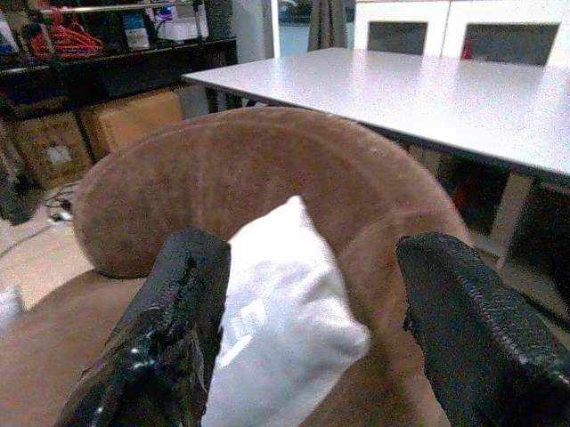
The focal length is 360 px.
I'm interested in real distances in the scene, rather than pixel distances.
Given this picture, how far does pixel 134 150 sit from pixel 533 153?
730 mm

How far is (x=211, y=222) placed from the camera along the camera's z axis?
741 millimetres

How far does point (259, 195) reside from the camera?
0.652m

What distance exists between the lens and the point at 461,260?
0.256ft

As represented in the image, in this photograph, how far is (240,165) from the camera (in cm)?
69.4

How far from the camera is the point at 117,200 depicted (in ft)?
2.531

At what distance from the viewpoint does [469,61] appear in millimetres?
1047

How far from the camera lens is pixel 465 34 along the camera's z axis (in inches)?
43.83

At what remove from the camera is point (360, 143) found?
0.562 m

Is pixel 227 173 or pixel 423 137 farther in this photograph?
pixel 227 173

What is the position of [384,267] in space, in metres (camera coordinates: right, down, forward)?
(0.109, 0.064, 0.405)

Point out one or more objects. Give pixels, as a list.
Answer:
- pillow (275, 329)

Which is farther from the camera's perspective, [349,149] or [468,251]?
[349,149]

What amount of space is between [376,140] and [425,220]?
187mm

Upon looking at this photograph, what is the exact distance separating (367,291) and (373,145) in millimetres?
245

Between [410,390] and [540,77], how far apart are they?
885mm

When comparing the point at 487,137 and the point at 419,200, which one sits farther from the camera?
the point at 487,137

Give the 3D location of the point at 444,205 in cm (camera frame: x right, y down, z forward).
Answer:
(19.7, -0.7, 44.9)
